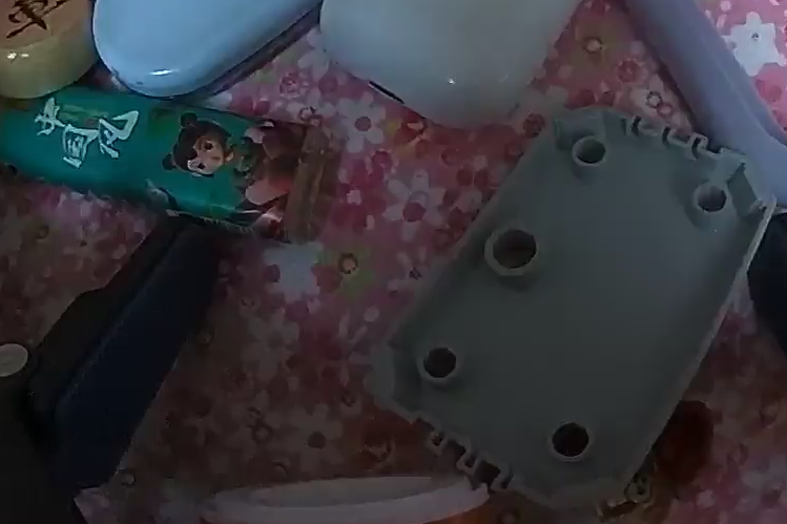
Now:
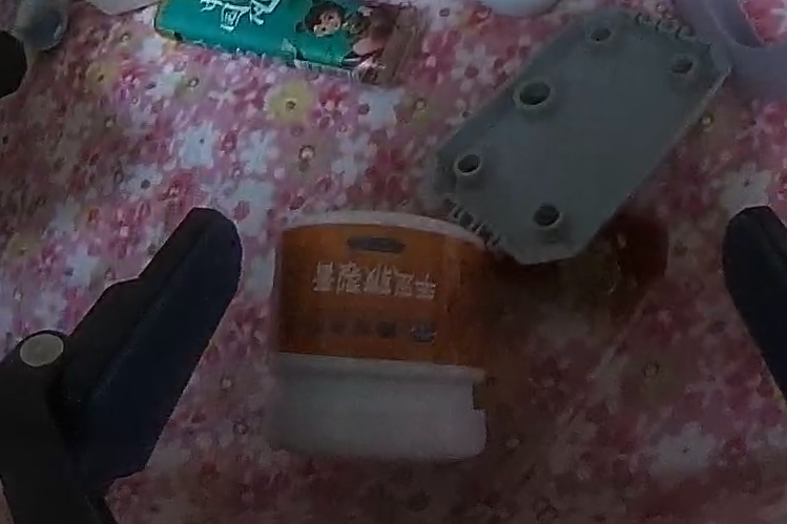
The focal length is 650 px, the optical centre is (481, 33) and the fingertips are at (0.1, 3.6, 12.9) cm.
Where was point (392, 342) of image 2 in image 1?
out of view
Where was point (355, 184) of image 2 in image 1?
[277, 378]
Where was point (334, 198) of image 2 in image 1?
[252, 399]
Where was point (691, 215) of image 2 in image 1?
[725, 373]
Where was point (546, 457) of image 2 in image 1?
out of view
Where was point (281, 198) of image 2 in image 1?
[180, 398]
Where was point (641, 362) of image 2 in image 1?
out of view
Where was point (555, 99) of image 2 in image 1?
[543, 255]
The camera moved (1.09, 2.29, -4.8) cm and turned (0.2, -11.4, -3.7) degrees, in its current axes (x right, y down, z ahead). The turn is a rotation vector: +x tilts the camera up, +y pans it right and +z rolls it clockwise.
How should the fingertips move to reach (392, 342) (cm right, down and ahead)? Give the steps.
Match in image 1: out of view, so can't triangulate
Depth by eye ~ 9.6 cm
Right of the camera ~ -1.4 cm
Down from the camera ~ 5.0 cm
Offset = (right, down, depth) - fingertips = (-1.4, 5.0, 9.6) - (0.1, 3.6, 12.9) = (-1.5, 1.4, -3.3) cm
Would closing now pinch that exact spot? maybe
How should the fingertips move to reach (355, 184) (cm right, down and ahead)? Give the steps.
Match in image 1: (277, 378)
Lens distortion: too large to triangulate
Depth by eye ~ 15.2 cm
Right of the camera = (x - centre x) * depth / focal length = (355 - 481) * 15.2 / 650 = -2.9 cm
Down from the camera = (y - centre y) * depth / focal length = (184 - 33) * 15.2 / 650 = 3.5 cm
Offset = (right, down, depth) - fingertips = (-2.9, 3.5, 15.2) - (0.1, 3.6, 12.9) = (-3.0, -0.1, 2.3) cm
Would closing now pinch that exact spot? no
